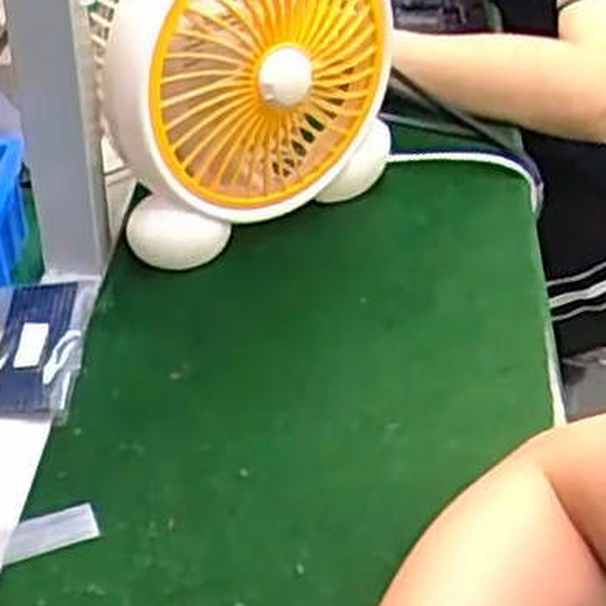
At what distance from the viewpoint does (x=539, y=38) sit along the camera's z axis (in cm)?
90.4

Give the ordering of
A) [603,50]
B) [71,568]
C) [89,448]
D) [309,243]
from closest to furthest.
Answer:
1. [71,568]
2. [89,448]
3. [309,243]
4. [603,50]

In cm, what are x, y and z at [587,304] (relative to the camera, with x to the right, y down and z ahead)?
(29.0, 0.1, 111.1)

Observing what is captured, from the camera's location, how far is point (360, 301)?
714 mm

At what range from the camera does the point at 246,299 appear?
2.323 feet

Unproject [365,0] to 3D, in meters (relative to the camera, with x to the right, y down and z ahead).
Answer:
(0.041, -0.200, 0.700)

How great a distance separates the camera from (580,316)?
1115 mm

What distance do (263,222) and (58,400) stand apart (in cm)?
20.4

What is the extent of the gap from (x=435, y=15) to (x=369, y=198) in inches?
12.54

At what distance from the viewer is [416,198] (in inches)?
31.41

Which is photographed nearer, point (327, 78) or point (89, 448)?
point (89, 448)

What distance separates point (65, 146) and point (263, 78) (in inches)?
8.80

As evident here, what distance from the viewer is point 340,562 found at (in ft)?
1.82

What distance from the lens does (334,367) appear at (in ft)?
2.17

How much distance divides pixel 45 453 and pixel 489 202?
38.5 cm

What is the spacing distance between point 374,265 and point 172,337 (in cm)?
15.7

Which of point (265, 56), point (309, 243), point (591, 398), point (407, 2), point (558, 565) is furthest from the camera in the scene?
point (591, 398)

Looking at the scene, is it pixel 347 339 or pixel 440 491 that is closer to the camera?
pixel 440 491

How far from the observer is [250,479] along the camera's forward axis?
0.59m

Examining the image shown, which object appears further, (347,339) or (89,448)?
(347,339)

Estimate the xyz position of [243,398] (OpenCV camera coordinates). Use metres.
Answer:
(-0.036, 0.058, 0.642)

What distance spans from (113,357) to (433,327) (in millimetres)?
208

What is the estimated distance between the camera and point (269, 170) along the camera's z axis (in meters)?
0.76
